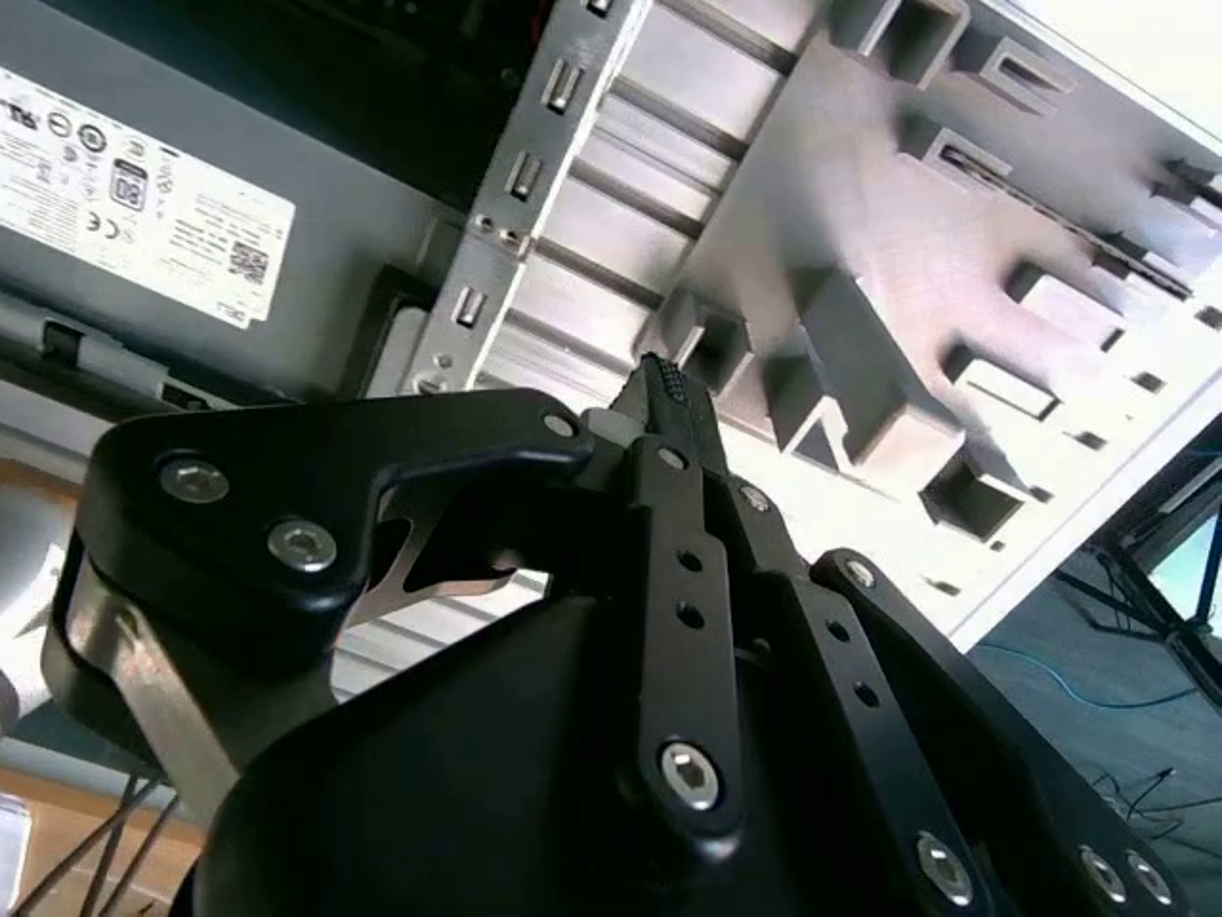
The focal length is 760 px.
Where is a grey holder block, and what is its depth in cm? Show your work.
Position in the image: (909, 37)
Opposite edges: (837, 44), (955, 44)
Span in pixels = 955 − 837 = 118 px
Actual span ≈ 4.4 cm
Distance from the camera = focal length × actual span ÷ span in pixels = 760 × 4.4 ÷ 118 = 28.3 cm
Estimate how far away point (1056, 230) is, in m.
0.340
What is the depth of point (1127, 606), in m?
1.199
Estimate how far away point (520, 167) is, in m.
0.180
